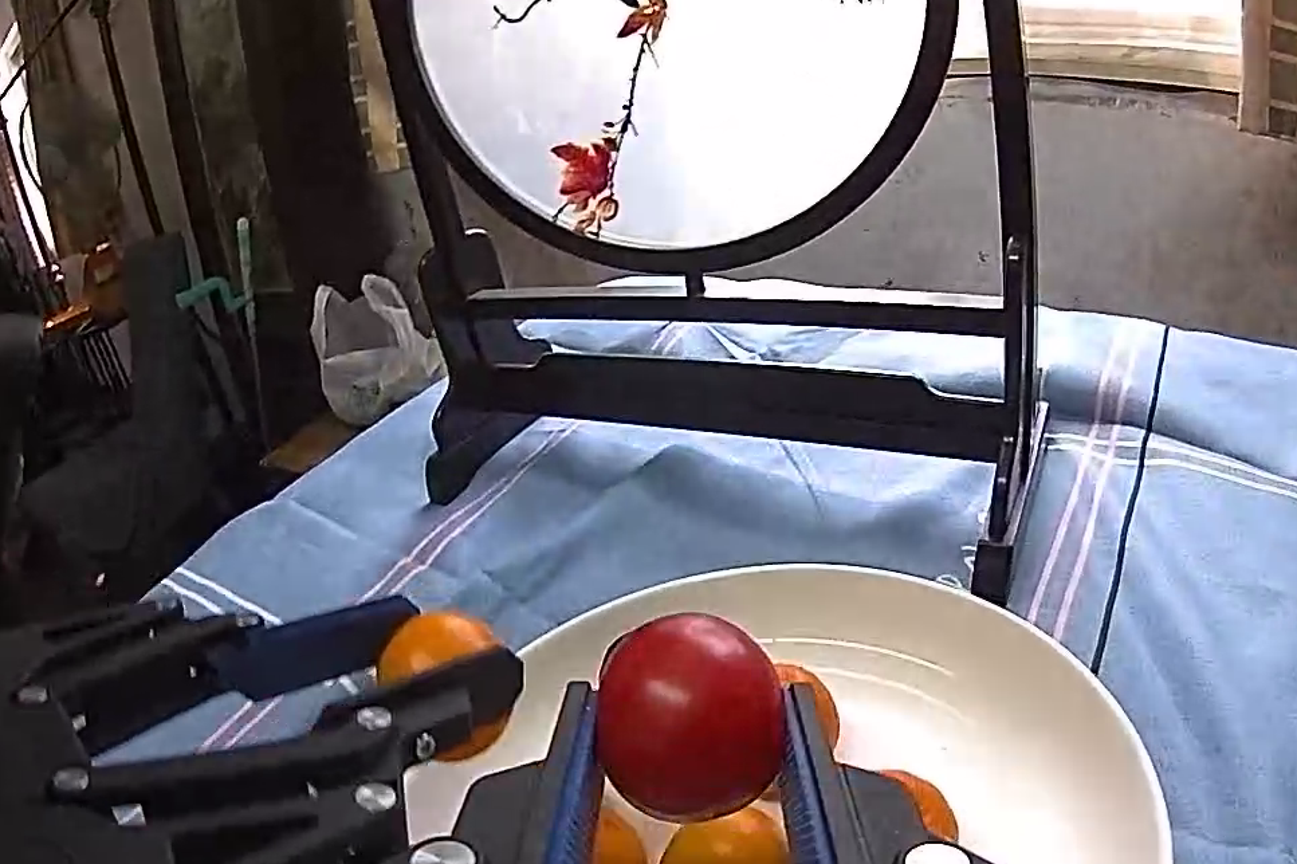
the bright red round fruit near [690, 702] width, estimated:
2.6 centimeters
